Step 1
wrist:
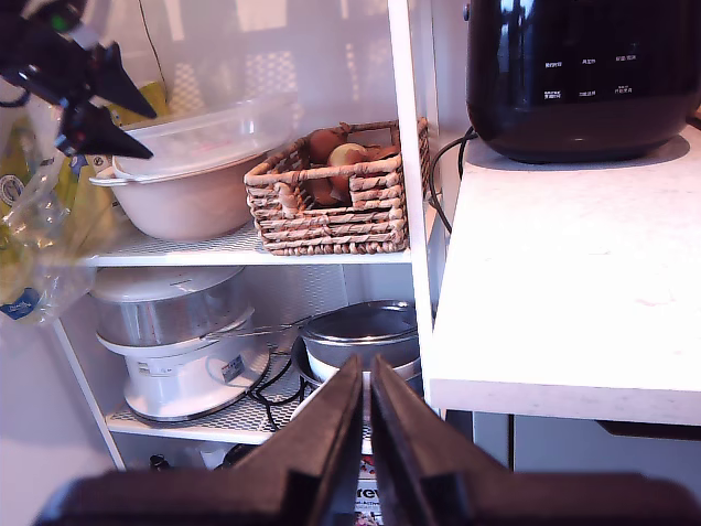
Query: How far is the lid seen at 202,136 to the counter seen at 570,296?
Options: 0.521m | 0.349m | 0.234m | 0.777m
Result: 0.521m
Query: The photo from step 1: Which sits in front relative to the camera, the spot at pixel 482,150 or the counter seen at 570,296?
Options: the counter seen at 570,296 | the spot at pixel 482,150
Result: the counter seen at 570,296
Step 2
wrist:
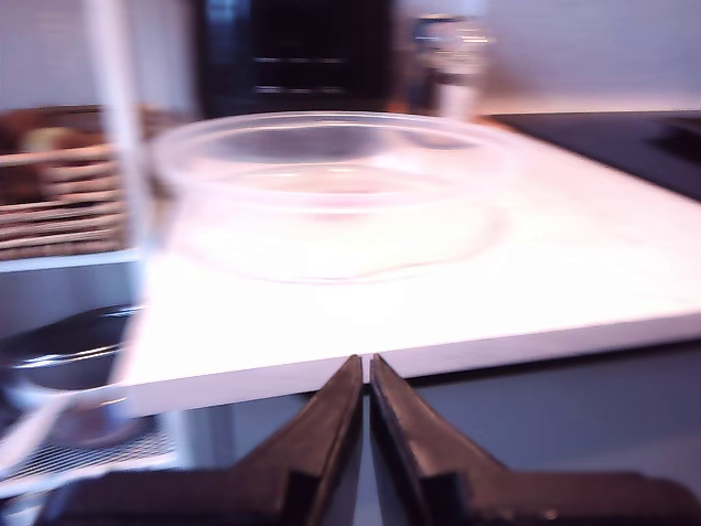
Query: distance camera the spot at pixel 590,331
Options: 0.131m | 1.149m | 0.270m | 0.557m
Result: 0.270m
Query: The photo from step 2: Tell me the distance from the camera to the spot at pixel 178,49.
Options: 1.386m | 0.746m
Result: 0.746m
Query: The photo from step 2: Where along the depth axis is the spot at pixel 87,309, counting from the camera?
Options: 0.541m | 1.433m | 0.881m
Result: 0.881m
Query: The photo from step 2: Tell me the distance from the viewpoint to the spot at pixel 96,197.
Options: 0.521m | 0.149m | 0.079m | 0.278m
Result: 0.521m
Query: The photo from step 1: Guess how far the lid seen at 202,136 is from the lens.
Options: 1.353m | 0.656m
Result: 0.656m
